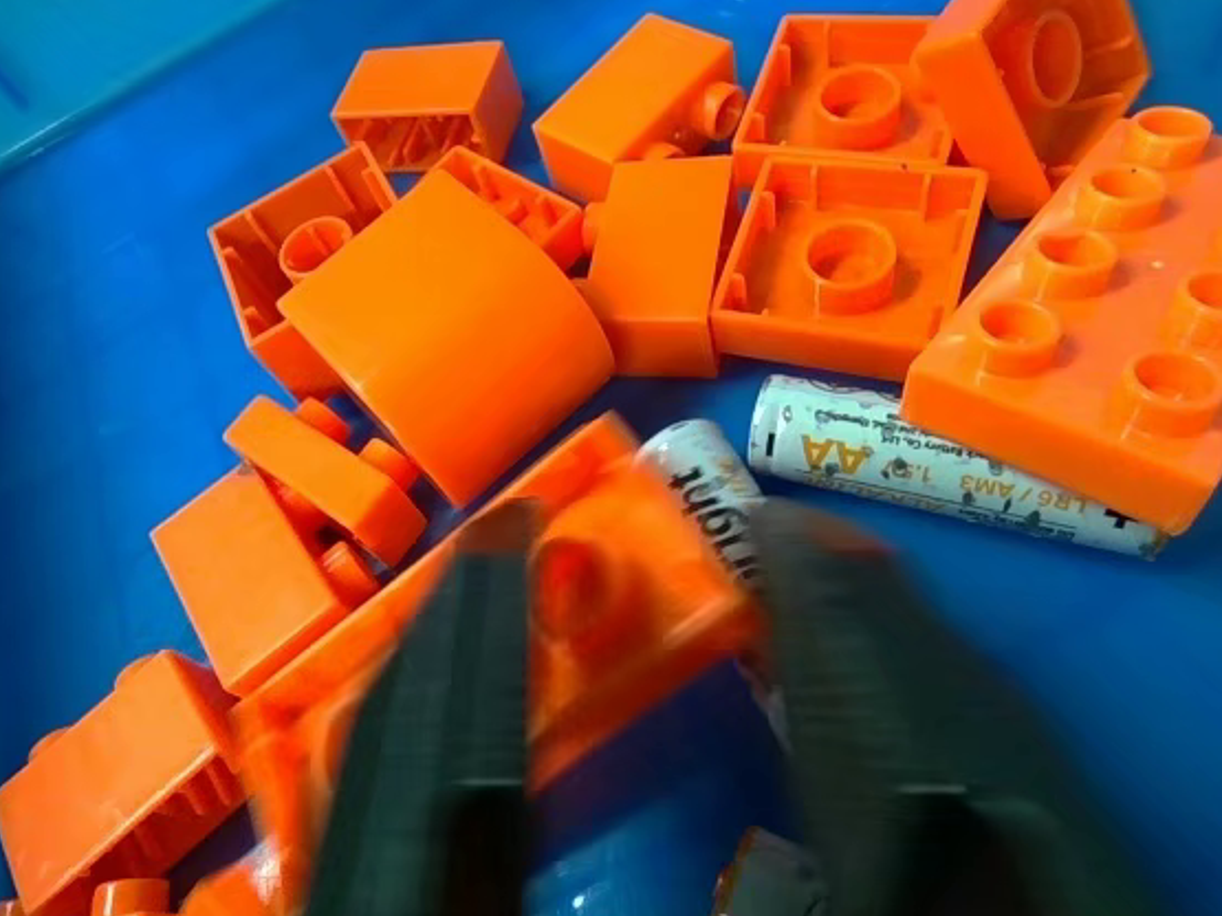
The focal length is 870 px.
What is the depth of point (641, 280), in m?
0.129
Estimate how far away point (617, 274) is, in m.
0.130
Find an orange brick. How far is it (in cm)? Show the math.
Position in the image: (846, 263)
Edges: (734, 242), (960, 279)
Apparent size = sqrt((960 - 734)^2 + (279 - 242)^2) = 229 px
True size: about 3.0 cm
Depth = focal length * true size / apparent size = 870 * 3.0 / 229 = 11.4 cm
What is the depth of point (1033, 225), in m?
0.110
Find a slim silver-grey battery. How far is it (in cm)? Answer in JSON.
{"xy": [822, 434], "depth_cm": 11.5}
